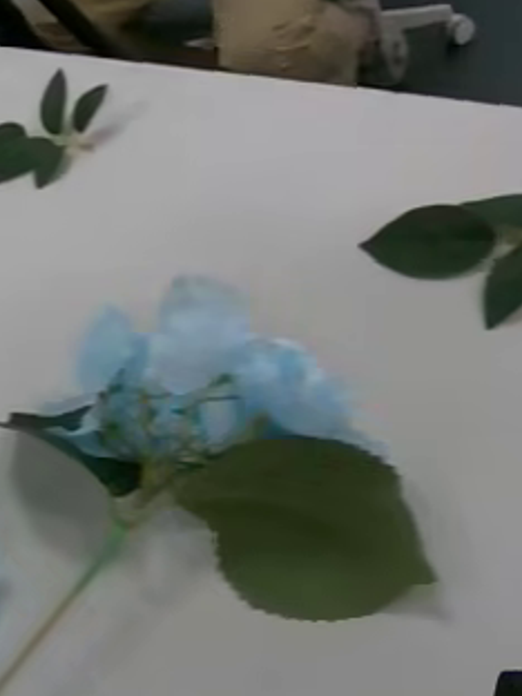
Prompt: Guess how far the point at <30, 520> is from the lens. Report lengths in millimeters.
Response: 452 millimeters

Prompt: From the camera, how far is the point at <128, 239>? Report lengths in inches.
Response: 23.0 inches

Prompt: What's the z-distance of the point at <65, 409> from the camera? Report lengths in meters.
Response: 0.494 meters

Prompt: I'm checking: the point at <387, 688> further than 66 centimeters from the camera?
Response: no

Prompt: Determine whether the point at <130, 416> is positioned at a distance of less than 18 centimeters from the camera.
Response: no

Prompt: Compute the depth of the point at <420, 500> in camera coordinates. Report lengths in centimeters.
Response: 39.8 centimeters

